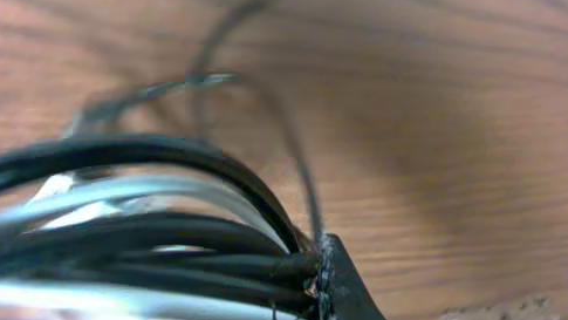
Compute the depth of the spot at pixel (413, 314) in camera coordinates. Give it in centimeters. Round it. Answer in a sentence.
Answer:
From the viewpoint of this photo, the spot at pixel (413, 314) is 23 centimetres away.
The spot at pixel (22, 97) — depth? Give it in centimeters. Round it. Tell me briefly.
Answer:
The depth of the spot at pixel (22, 97) is 20 centimetres.
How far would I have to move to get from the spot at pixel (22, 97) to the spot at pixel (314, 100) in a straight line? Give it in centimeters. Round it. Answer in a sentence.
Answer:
The distance separating the spot at pixel (22, 97) and the spot at pixel (314, 100) is roughly 16 centimetres.
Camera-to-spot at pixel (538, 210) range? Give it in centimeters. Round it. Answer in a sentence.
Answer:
The distance between the lens and the spot at pixel (538, 210) is 24 centimetres.
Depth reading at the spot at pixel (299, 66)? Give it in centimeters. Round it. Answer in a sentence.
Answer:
The spot at pixel (299, 66) is at a depth of 23 centimetres.
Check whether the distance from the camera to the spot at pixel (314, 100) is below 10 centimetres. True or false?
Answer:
false
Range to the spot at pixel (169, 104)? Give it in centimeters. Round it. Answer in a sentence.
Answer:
The distance from the camera to the spot at pixel (169, 104) is 21 centimetres.
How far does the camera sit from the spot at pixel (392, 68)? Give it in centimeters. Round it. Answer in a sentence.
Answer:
The estimated depth of the spot at pixel (392, 68) from the camera is 23 centimetres.
